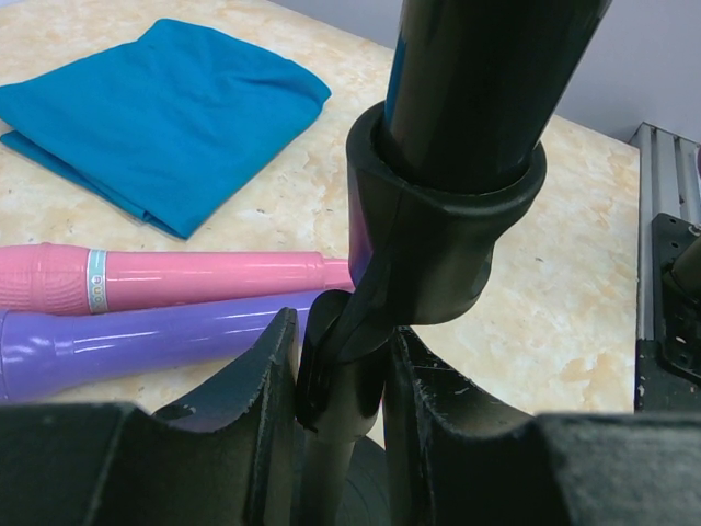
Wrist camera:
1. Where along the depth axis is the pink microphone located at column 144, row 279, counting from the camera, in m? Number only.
0.270
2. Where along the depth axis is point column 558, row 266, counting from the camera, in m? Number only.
0.403
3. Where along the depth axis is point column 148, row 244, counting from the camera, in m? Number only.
0.330
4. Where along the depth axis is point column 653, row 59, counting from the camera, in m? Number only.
0.578
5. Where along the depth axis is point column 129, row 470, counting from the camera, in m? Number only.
0.033
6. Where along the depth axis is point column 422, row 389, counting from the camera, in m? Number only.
0.087
